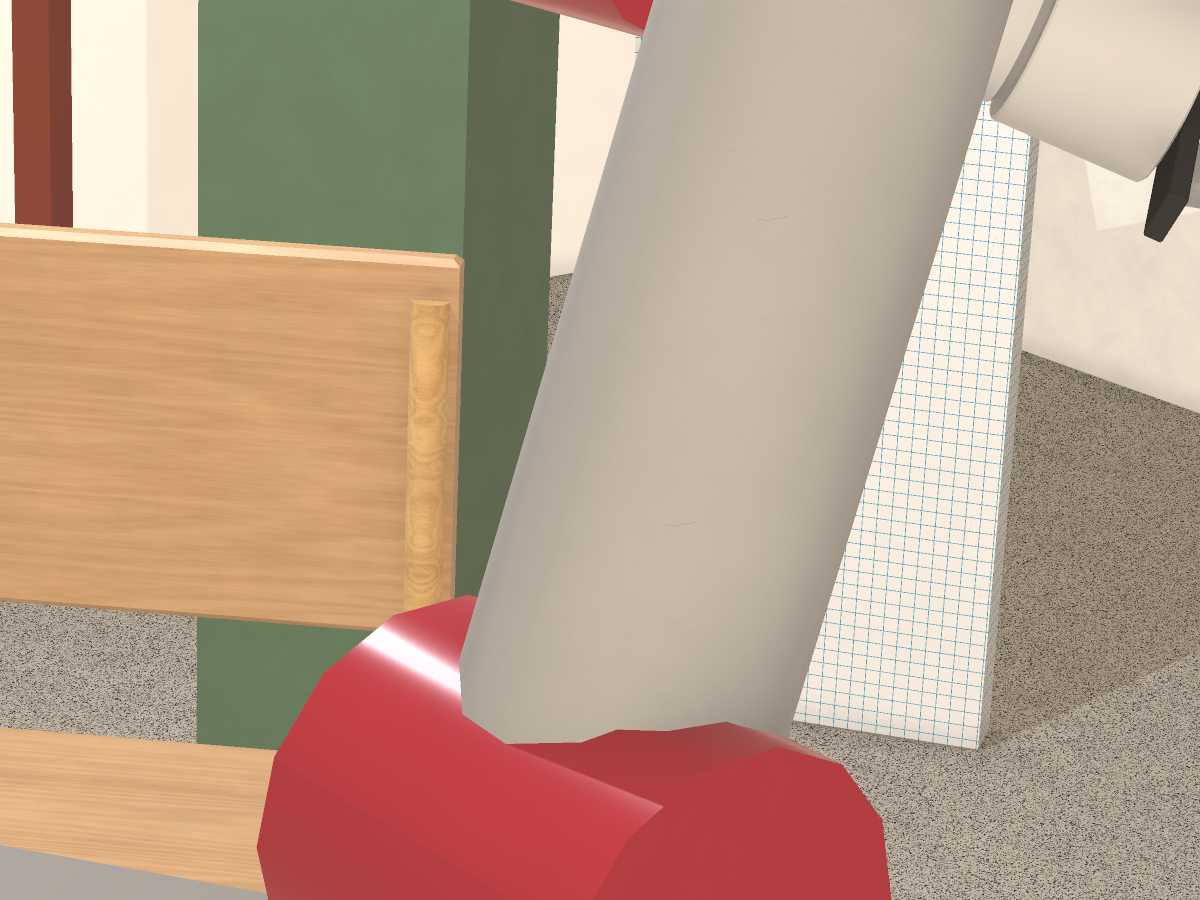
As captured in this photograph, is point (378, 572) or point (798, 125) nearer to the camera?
point (798, 125)

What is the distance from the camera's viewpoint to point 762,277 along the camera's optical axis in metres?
0.766

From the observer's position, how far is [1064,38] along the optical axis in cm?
94.5

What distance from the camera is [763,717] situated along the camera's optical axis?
793mm

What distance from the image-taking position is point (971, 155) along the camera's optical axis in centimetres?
344.0

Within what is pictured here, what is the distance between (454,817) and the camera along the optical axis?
2.563ft

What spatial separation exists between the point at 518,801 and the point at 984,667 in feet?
9.430

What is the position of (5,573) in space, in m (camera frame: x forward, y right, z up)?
(2.421, -0.434, -0.090)

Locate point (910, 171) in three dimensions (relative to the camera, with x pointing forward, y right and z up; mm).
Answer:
(772, 72, 65)

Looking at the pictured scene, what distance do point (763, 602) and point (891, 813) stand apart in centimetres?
273.7

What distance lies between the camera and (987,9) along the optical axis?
77.7 centimetres

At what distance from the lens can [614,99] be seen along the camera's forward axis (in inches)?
210.39

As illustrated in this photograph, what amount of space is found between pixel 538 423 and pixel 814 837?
119 mm

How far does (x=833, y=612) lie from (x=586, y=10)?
8.986ft

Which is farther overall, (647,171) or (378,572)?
(378,572)

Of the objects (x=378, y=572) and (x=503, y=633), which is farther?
(x=378, y=572)

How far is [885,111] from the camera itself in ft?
2.510

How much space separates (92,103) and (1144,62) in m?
3.904

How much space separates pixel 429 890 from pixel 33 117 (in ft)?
10.503

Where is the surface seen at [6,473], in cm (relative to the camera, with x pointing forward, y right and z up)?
(239.6, -42.9, -1.7)

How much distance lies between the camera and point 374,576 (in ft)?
7.840
